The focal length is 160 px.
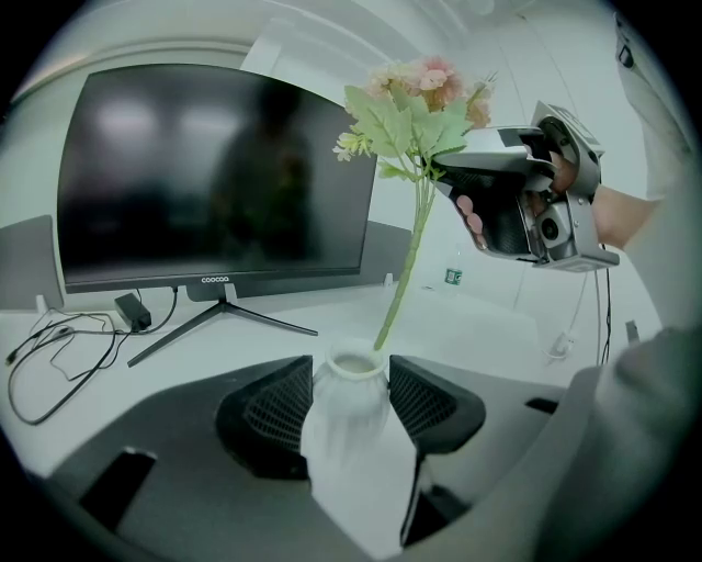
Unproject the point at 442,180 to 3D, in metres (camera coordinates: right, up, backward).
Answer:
(0.071, 0.078, -0.109)

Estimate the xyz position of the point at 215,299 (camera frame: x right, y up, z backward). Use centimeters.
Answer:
(-32.6, -4.7, -33.0)

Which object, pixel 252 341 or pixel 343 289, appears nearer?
pixel 252 341

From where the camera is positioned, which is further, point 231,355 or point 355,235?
point 355,235

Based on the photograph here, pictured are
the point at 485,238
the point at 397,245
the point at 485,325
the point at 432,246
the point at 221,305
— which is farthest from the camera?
the point at 432,246

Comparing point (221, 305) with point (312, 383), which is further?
point (221, 305)

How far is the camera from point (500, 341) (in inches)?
13.00

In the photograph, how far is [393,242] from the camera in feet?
2.14

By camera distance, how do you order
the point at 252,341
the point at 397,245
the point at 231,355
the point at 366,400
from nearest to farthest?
the point at 366,400, the point at 231,355, the point at 252,341, the point at 397,245

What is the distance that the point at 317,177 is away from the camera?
0.891ft

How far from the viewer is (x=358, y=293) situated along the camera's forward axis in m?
0.55

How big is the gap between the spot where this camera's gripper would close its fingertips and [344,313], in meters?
0.30

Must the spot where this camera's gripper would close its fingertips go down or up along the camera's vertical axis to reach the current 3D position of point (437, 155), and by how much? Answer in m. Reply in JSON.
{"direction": "up", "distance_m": 0.138}

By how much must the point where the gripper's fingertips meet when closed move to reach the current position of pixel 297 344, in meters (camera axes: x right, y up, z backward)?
(-0.102, -0.060, -0.161)

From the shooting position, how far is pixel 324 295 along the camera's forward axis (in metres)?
0.49

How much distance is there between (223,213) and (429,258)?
0.91 m

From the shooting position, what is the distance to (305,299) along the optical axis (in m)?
0.45

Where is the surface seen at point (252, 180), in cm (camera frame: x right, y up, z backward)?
(-15.3, 15.3, -21.2)

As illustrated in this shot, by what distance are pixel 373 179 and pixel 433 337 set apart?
38.9 cm

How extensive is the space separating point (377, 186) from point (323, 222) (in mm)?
432

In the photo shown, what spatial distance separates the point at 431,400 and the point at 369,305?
41.5cm

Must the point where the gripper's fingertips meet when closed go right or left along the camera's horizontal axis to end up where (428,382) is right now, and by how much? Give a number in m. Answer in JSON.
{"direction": "right", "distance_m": 0.026}

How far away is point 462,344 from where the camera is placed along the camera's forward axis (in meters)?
0.32

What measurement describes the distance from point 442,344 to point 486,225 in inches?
11.66

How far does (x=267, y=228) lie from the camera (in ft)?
0.83

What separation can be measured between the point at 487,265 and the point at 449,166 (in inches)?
31.42

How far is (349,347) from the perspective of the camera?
0.328 feet
